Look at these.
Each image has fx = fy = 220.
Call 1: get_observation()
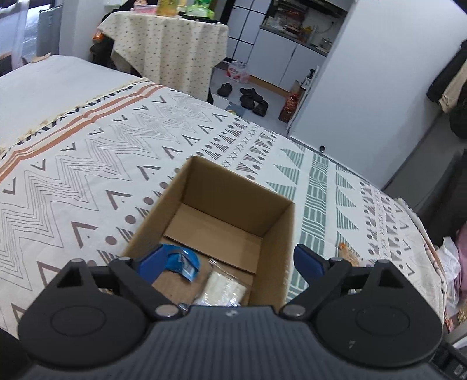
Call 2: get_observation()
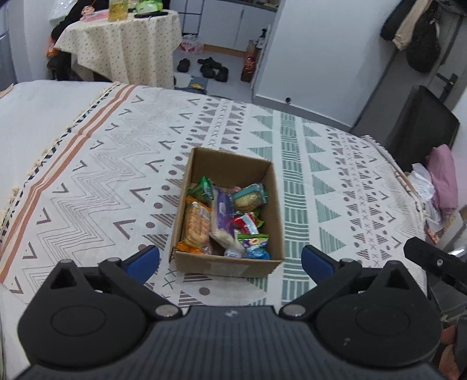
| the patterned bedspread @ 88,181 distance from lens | 40.8 cm |
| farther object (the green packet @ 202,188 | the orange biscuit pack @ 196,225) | The green packet |
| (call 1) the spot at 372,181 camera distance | 151.9 cm |
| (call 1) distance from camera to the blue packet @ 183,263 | 25.1 cm |
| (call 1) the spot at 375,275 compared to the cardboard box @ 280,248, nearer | The spot at 375,275 |
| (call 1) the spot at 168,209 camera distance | 26.8 cm |
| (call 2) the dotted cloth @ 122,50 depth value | 65.7 cm |
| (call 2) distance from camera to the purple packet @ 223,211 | 36.0 cm |
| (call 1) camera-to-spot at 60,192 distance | 28.2 cm |
